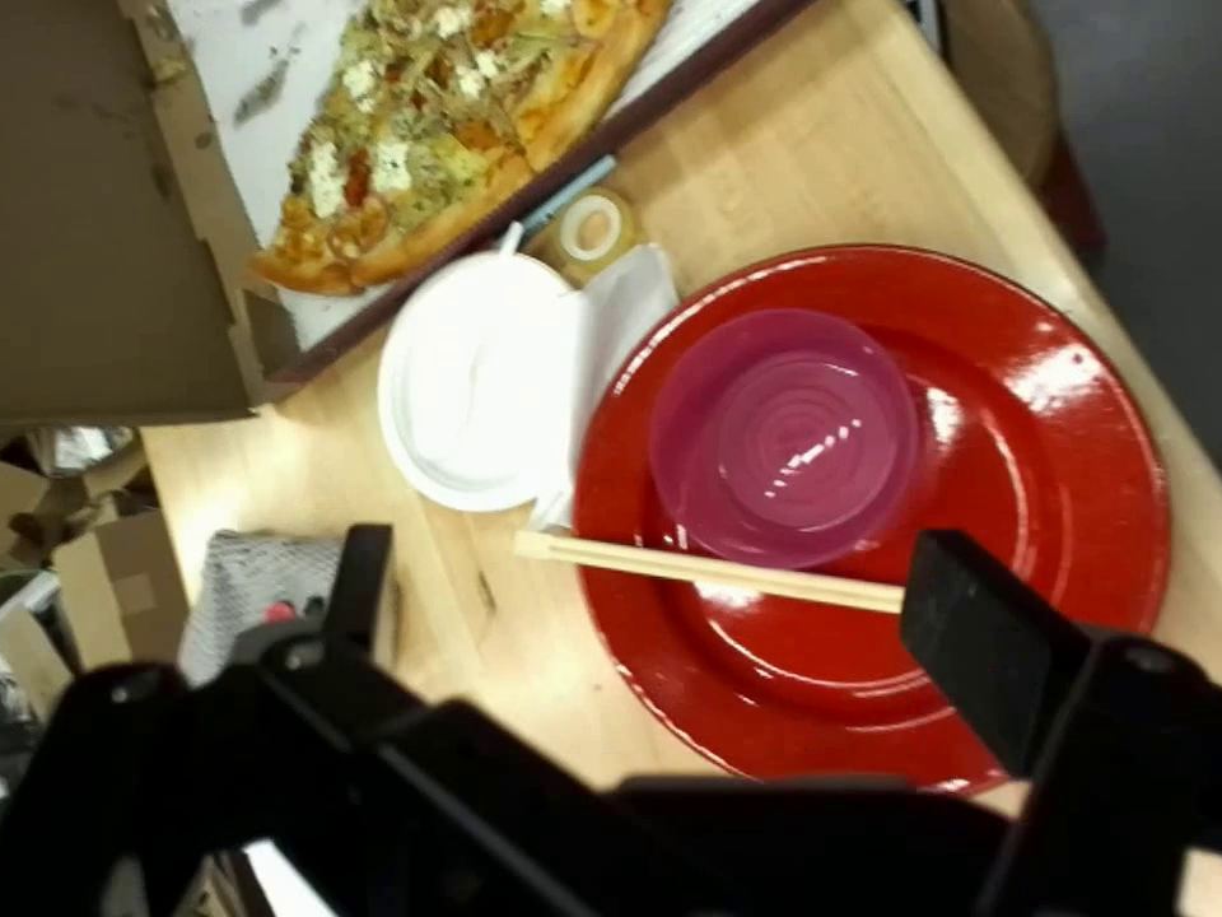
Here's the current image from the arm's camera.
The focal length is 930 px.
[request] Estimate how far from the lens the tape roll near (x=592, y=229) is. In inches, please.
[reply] Around 20.6 in.
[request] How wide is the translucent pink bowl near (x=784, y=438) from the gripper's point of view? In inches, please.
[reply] Around 5.0 in.
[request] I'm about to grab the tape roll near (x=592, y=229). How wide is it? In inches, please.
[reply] Around 2.3 in.
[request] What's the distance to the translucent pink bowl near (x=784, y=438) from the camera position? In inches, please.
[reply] Around 18.2 in.
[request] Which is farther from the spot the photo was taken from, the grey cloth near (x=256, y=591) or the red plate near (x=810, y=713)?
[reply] The grey cloth.
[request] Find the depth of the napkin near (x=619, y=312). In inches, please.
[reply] Around 19.9 in.
